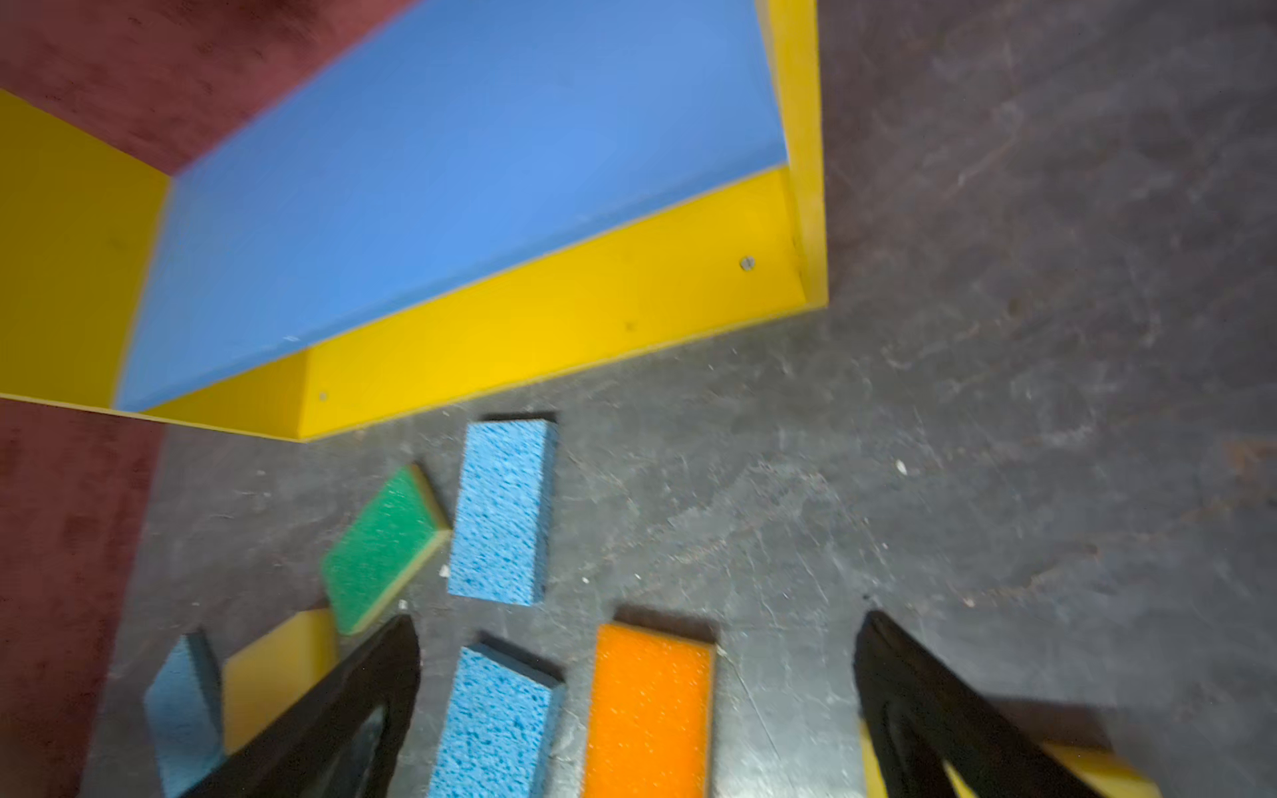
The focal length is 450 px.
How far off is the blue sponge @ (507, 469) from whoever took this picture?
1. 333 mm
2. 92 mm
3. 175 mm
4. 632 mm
1. 333 mm
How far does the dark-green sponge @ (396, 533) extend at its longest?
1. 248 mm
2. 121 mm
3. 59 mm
2. 121 mm
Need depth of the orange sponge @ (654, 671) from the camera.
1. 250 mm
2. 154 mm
1. 250 mm
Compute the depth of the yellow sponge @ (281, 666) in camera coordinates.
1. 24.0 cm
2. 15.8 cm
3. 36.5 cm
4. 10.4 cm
3. 36.5 cm
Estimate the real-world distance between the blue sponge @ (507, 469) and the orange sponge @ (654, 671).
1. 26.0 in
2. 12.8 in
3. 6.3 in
3. 6.3 in
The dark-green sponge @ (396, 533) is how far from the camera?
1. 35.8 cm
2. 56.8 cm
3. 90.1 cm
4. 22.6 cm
1. 35.8 cm
